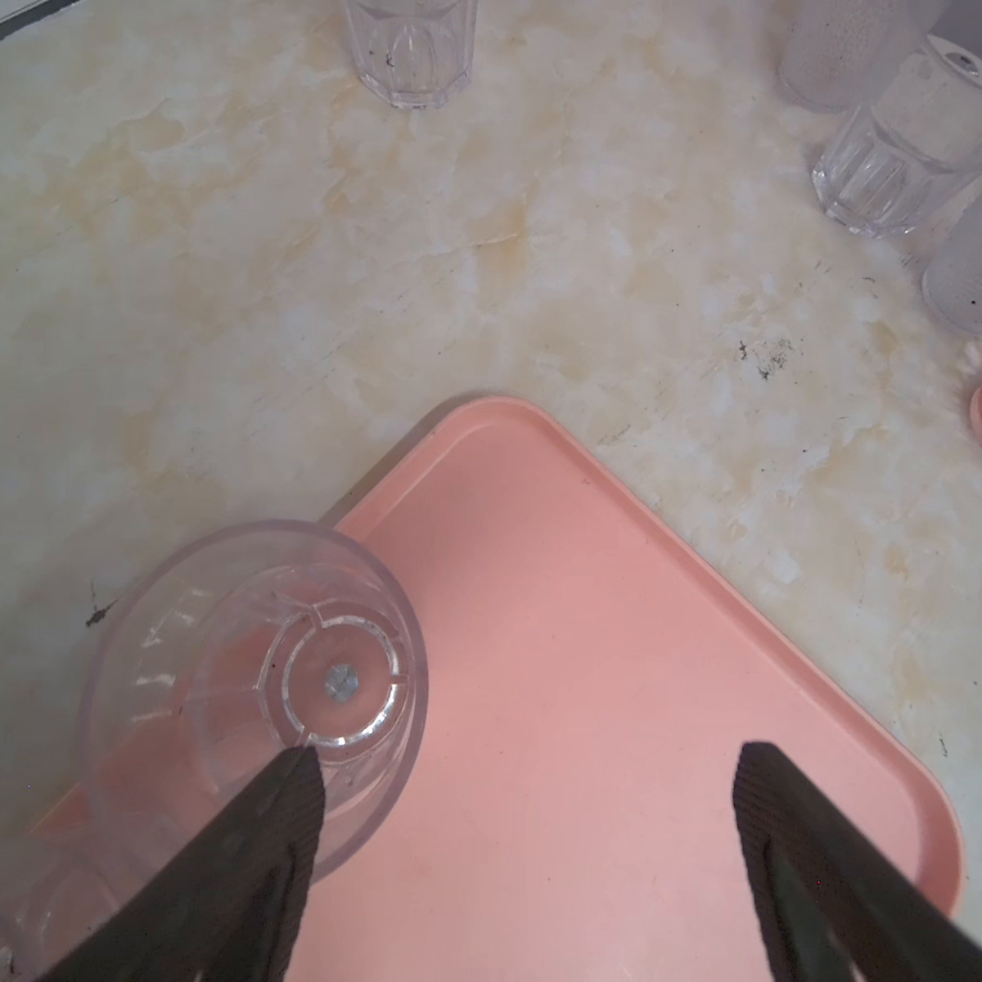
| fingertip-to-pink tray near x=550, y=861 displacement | 1.2 centimetres right, then 13.3 centimetres down, then 6.3 centimetres forward |
